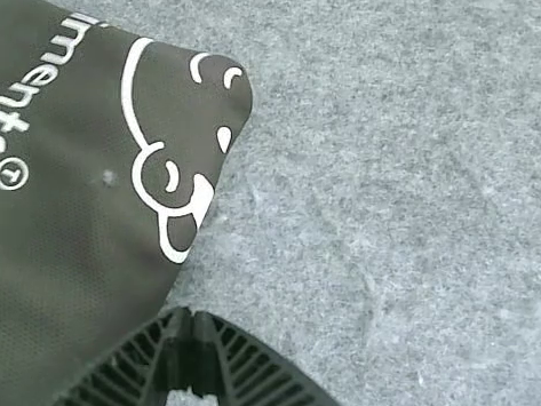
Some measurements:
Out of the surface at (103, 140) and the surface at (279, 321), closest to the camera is the surface at (103, 140).
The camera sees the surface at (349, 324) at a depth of 0.198 m.
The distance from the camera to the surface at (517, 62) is 0.239 m.
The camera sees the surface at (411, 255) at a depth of 0.207 m.
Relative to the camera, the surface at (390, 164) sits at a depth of 0.222 m.
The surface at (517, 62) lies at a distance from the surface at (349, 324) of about 0.142 m.
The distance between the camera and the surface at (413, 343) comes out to 0.195 m.
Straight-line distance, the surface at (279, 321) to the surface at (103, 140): 0.093 m.
